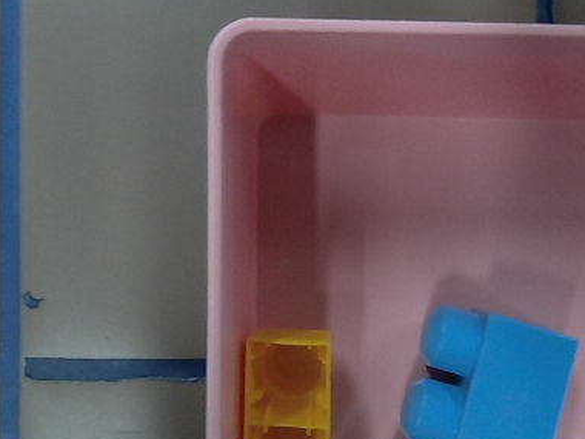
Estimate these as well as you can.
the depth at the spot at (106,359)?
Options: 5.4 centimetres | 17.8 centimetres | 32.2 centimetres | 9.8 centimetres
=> 32.2 centimetres
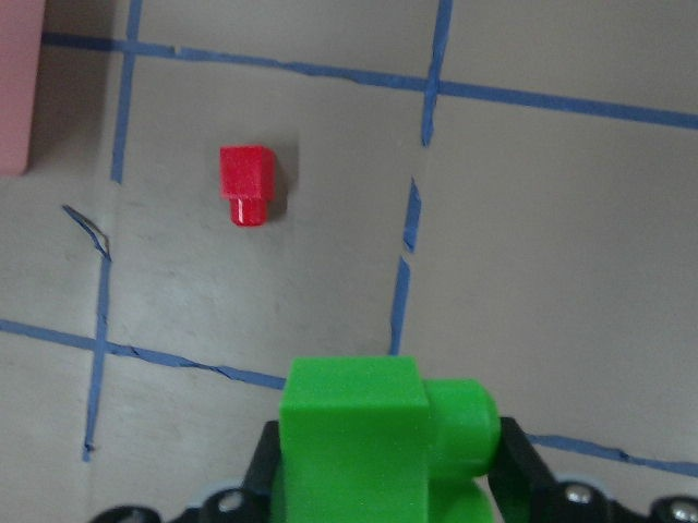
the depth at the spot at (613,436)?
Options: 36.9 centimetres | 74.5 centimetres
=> 36.9 centimetres
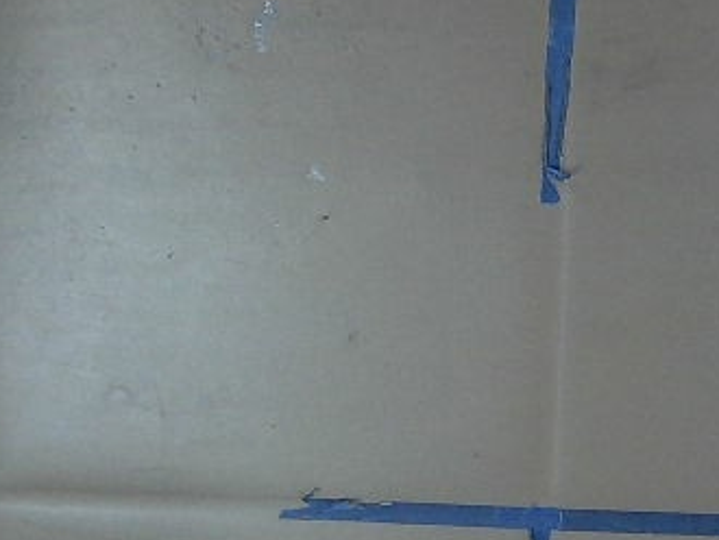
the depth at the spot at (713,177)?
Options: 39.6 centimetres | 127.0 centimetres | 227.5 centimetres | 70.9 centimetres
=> 39.6 centimetres
